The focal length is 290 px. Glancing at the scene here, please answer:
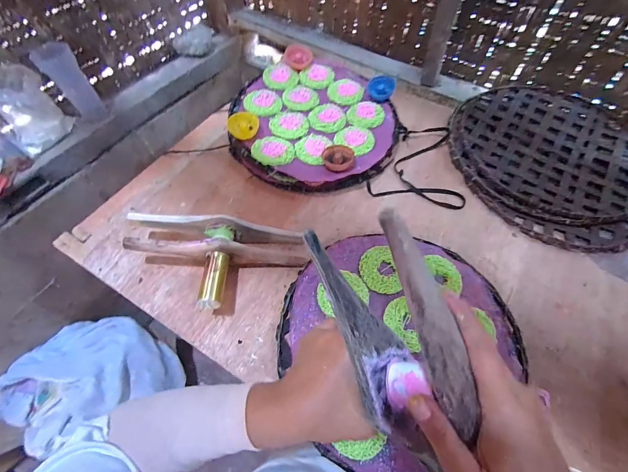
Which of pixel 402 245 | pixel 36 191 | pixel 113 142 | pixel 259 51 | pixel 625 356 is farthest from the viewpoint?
pixel 259 51

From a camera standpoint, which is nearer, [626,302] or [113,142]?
[626,302]

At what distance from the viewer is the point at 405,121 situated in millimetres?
691

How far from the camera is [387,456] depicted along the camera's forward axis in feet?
1.20

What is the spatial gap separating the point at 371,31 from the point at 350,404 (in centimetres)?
96.8

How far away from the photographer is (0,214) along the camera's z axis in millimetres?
692

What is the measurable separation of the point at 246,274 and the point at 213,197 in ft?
0.58

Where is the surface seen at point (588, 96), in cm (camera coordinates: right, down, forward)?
(65.1, -33.0, 69.5)

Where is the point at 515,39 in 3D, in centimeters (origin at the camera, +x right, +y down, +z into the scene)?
(48.8, -47.5, 70.8)

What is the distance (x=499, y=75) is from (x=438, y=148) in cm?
33.8

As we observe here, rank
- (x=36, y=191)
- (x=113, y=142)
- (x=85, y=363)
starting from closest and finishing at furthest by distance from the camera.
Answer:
1. (x=36, y=191)
2. (x=113, y=142)
3. (x=85, y=363)

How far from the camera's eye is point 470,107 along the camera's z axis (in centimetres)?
67.3

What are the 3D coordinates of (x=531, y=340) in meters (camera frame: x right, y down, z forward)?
(0.338, 0.161, 0.455)

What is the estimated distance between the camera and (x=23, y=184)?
0.72 meters

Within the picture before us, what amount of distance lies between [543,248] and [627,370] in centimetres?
20.7

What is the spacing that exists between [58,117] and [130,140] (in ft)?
0.52

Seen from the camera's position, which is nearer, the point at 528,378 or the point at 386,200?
the point at 528,378

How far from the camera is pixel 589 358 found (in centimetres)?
44.7

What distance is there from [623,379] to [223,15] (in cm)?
133.5

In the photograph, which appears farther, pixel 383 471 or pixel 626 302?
pixel 626 302

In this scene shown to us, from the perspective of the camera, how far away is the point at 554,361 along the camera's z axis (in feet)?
1.45

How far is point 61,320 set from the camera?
0.95 m

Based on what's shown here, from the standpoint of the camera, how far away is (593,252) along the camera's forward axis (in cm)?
52.6
